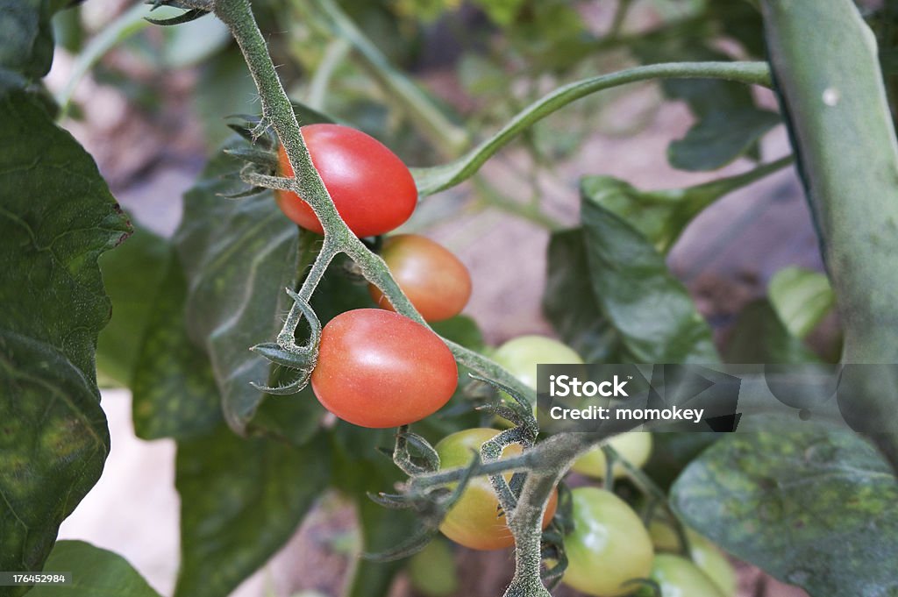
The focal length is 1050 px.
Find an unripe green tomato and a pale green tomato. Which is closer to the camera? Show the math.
Unripe green tomato: at (479, 495), depth ≈ 25.5 cm
Pale green tomato: at (605, 545), depth ≈ 29.7 cm
Depths: 25.5 < 29.7
Closer: unripe green tomato
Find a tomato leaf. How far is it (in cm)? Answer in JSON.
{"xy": [236, 283], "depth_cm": 32.5}
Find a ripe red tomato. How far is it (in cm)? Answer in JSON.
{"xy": [381, 370], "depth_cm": 23.7}
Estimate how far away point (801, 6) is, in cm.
25.9
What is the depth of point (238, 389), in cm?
29.9
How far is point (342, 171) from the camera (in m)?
0.261
